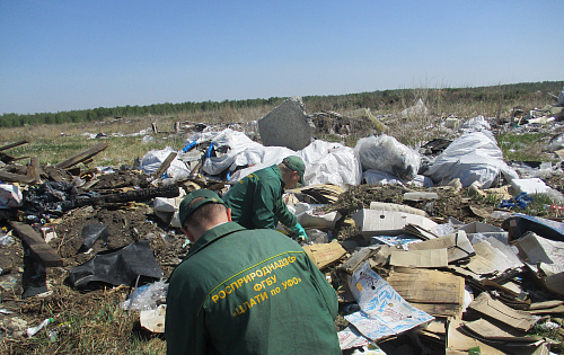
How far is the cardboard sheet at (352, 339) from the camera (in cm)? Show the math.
Endpoints: (340, 348), (371, 341)
Real size ≈ 21.9 cm
Apparent size = sqrt((371 - 340)^2 + (348 - 341)^2) = 32 px
Focal length ≈ 350 px
Depth = focal length * real size / apparent size = 350 * 21.9 / 32 = 239.5 cm
